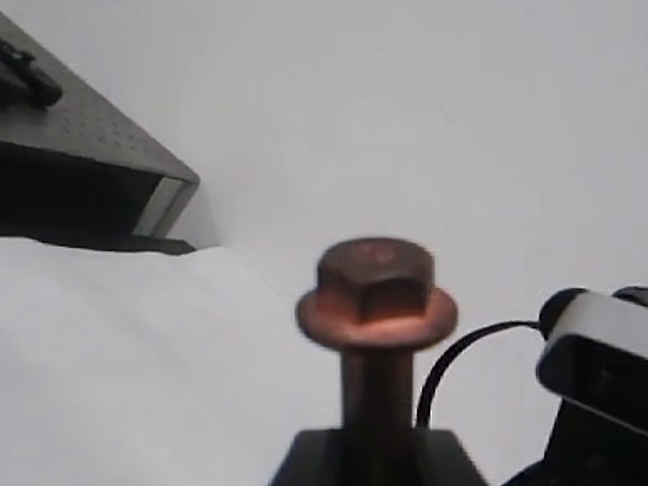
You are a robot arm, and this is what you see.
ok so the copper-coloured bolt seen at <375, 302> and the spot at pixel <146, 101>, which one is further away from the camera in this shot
spot at pixel <146, 101>
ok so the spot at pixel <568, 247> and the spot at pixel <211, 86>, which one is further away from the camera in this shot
spot at pixel <211, 86>
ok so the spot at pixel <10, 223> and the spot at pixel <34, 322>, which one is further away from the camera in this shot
spot at pixel <10, 223>
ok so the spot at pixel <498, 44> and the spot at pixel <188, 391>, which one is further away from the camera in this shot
spot at pixel <498, 44>
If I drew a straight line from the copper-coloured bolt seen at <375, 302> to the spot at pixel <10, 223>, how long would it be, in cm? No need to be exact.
63
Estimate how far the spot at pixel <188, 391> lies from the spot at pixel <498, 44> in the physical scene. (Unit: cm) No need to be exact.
42
